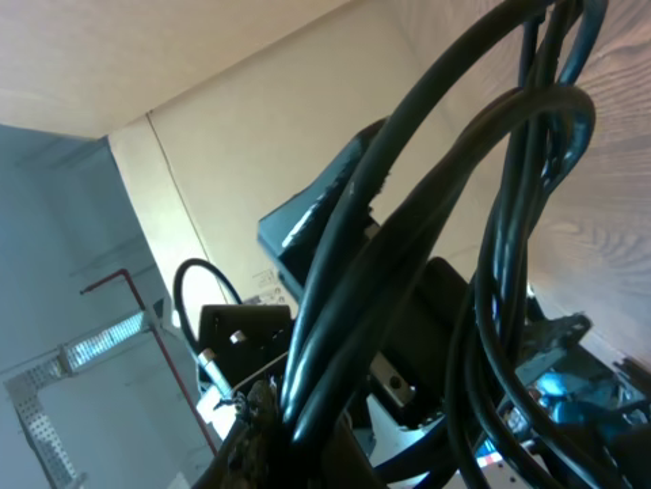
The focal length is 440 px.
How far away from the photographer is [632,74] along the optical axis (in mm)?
318

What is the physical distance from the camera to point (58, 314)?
2843 millimetres

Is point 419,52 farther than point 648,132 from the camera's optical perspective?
Yes

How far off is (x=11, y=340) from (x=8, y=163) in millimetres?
1466

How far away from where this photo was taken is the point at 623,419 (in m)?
0.527

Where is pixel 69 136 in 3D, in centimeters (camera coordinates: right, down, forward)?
(-59.9, -25.3, 99.5)

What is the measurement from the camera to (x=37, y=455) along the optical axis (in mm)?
2048

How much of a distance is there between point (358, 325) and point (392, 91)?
1025 mm

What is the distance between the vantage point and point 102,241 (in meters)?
3.454

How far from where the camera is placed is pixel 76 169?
344.8 cm

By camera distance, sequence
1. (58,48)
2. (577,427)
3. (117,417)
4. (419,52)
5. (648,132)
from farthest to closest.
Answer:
(117,417) → (419,52) → (58,48) → (577,427) → (648,132)

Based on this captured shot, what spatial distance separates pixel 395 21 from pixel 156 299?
3.035 m

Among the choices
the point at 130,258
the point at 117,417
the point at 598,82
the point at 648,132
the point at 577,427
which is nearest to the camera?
the point at 648,132

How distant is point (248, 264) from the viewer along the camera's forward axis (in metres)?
1.110

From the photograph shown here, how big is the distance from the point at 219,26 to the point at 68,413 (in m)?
2.401

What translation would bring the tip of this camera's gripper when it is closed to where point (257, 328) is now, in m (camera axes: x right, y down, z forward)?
(-0.037, 0.017, 0.173)

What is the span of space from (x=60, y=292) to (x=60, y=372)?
0.877m

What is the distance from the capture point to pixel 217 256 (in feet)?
3.686

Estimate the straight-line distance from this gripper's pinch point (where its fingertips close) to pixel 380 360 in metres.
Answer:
0.121

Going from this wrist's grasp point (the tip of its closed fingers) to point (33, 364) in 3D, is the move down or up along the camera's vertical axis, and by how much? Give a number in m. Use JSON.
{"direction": "down", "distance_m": 0.579}

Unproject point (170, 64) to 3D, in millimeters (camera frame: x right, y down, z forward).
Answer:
(-299, -346, 828)

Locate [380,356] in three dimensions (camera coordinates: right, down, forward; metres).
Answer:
(0.026, 0.053, 0.210)

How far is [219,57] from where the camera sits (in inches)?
34.94

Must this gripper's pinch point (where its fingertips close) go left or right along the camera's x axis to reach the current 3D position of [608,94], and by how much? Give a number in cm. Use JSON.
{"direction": "right", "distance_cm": 22.9}

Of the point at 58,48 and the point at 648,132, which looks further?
the point at 58,48

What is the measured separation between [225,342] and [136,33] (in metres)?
0.623

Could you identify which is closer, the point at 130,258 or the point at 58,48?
the point at 58,48
